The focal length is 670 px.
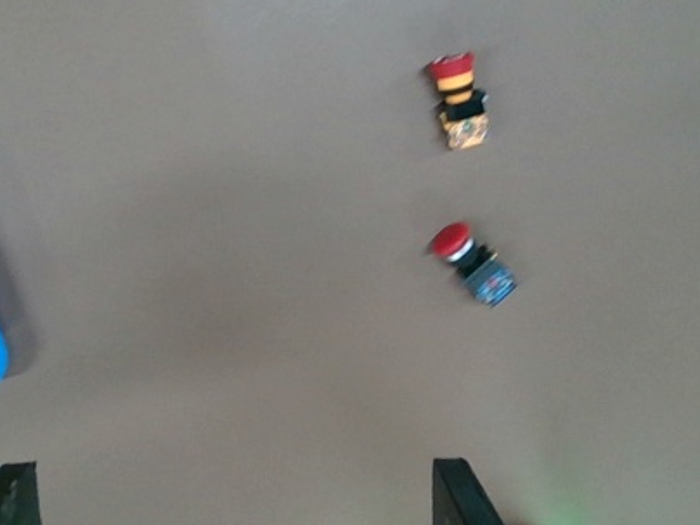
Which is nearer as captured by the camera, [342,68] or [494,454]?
[342,68]

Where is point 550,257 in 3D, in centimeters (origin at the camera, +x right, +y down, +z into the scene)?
(18.5, -0.6, 65.0)

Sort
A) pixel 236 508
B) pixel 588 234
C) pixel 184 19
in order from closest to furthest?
pixel 184 19, pixel 588 234, pixel 236 508

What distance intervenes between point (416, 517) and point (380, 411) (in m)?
0.130

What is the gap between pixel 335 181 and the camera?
1.984 ft

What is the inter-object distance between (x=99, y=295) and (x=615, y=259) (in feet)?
1.595

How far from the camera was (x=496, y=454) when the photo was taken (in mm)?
706

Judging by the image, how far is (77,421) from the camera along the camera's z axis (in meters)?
0.642

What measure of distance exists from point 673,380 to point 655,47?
32.4 centimetres

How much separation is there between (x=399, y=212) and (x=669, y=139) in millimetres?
252

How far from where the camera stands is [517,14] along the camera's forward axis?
582 millimetres

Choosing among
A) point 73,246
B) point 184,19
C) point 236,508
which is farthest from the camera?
point 236,508

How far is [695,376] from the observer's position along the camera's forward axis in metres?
0.704

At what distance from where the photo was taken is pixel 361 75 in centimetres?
58.1

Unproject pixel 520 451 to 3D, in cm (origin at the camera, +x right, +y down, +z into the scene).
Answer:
(17.0, 19.0, 70.8)

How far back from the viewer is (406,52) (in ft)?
1.903

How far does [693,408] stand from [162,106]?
598 mm

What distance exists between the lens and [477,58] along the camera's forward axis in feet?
1.932

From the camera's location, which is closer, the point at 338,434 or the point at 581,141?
the point at 581,141

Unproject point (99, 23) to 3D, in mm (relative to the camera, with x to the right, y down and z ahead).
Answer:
(-213, -204, 541)

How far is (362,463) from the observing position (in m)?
0.691

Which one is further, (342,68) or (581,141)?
(581,141)

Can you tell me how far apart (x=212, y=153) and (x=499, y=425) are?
15.39 inches
